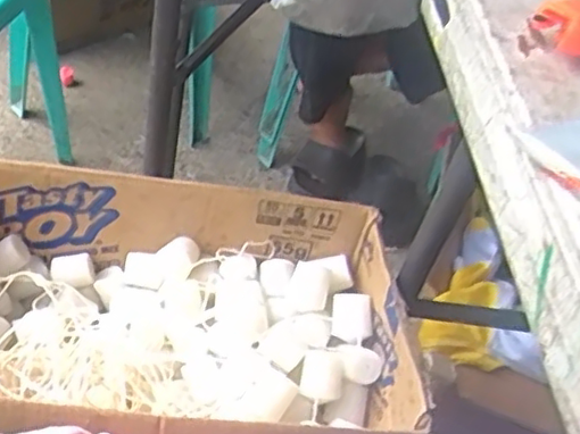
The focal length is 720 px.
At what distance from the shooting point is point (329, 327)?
72.0 cm

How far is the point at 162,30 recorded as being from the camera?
27.77 inches

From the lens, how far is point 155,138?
0.80 metres

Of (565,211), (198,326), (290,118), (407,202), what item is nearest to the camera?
(565,211)

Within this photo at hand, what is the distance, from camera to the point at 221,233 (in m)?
0.75

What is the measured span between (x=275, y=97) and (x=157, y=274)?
85.7 cm

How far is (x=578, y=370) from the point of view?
1.009 feet

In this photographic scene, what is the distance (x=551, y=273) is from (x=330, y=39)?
2.991 ft

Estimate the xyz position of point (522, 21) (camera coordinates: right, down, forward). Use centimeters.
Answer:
(13.3, -11.5, 47.6)

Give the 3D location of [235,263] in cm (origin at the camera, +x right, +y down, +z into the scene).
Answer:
(-5.8, 4.8, 74.3)

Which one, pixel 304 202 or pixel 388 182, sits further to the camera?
pixel 388 182

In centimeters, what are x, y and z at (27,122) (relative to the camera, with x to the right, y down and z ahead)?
(-59.0, -21.5, 155.8)

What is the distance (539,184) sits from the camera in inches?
14.55

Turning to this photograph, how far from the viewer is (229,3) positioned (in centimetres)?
100.4

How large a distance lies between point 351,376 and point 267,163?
94.2 cm

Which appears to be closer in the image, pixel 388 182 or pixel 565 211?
pixel 565 211

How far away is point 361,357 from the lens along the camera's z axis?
0.70 meters

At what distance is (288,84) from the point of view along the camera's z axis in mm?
1497

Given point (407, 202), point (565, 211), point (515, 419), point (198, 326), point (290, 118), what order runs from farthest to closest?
point (290, 118)
point (407, 202)
point (515, 419)
point (198, 326)
point (565, 211)

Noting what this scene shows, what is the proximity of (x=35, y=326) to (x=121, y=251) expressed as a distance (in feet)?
0.46

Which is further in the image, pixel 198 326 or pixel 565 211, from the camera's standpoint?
pixel 198 326

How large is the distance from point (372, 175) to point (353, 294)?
780 mm

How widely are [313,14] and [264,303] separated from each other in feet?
1.97
